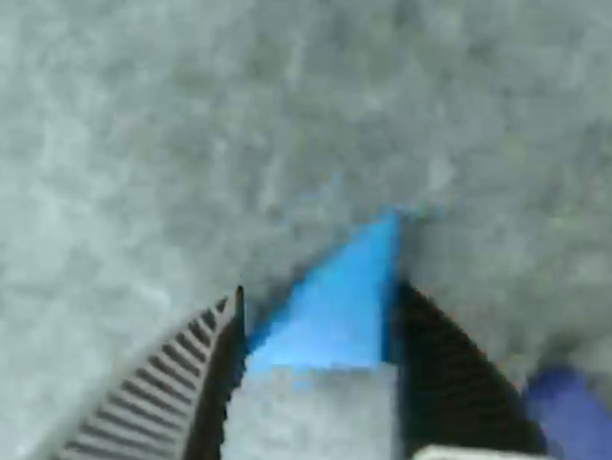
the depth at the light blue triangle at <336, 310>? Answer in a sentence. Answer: Seen from the camera, the light blue triangle at <336, 310> lies at a depth of 4.2 inches.
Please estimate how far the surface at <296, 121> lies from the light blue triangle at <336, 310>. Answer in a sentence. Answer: Taking depth into account, the surface at <296, 121> and the light blue triangle at <336, 310> are 1.4 inches apart.
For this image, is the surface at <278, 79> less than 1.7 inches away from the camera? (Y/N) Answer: N
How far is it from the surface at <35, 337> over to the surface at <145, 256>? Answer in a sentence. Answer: Measured point to point, the surface at <35, 337> and the surface at <145, 256> are 1.2 inches apart.
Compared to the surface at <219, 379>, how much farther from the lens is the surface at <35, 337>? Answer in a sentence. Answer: The surface at <35, 337> is farther from the camera than the surface at <219, 379> by 0.8 inches.
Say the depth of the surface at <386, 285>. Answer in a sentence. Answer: The surface at <386, 285> appears at a camera distance of 4.2 inches.
